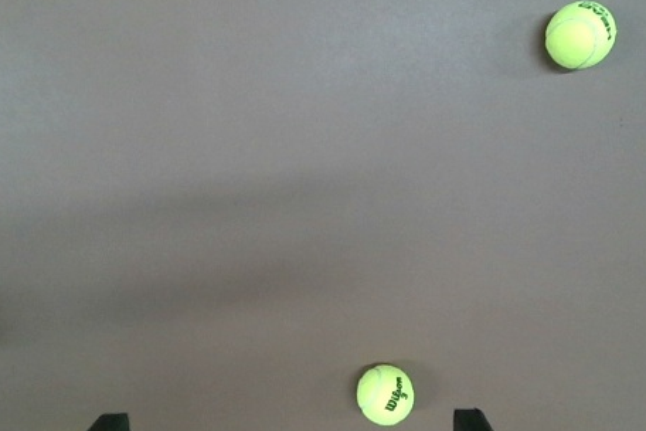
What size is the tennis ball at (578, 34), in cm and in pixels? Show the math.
True size ≈ 6.6 cm
Edge pixels: (546, 34), (615, 34)
Size in the image = 615 - 546 = 69 px
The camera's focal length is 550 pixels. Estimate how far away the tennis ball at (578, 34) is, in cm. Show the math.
Distance from the camera = focal length · true size / size in the image = 550 · 6.6 / 69 = 52.6 cm
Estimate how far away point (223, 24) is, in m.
0.596
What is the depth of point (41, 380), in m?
0.699
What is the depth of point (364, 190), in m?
0.636
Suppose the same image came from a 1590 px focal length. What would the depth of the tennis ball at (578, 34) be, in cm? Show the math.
Distance from the camera = focal length · true size / size in the image = 1590 · 6.6 / 69 = 152.1 cm
